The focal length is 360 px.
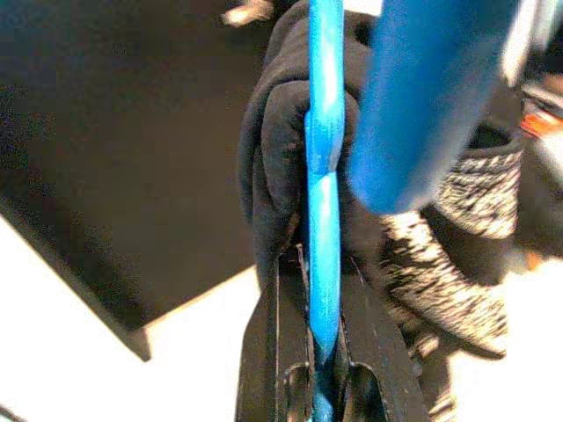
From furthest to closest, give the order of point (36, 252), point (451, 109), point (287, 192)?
point (36, 252), point (287, 192), point (451, 109)

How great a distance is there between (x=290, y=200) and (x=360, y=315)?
0.033m

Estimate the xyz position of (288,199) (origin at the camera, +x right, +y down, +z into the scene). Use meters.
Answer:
(0.002, -0.002, 0.092)

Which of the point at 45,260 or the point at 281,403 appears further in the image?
the point at 45,260

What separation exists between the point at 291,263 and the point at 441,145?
1.68 inches

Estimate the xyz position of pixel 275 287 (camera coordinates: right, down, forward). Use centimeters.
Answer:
(-0.1, 1.8, 8.3)

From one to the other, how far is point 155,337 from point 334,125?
3.581 feet

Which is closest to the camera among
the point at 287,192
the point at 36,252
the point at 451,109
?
the point at 451,109

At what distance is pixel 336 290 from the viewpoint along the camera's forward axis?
70 mm

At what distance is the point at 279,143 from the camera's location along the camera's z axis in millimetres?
86

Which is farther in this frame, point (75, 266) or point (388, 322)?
point (75, 266)

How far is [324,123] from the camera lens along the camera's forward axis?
0.237 ft

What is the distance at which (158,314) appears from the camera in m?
1.028

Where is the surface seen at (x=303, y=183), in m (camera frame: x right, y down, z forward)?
(0.006, -0.006, 0.089)

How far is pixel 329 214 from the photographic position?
73 mm

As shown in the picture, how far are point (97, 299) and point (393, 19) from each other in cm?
94.5

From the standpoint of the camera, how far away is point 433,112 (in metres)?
0.063

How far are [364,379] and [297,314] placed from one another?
0.059 ft

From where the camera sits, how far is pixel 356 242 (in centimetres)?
10.0

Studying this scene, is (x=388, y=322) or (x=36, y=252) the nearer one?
(x=388, y=322)

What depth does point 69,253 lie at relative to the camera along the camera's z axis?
2.695 ft

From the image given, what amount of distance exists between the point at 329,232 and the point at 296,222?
0.025 m

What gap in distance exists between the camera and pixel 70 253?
2.707ft
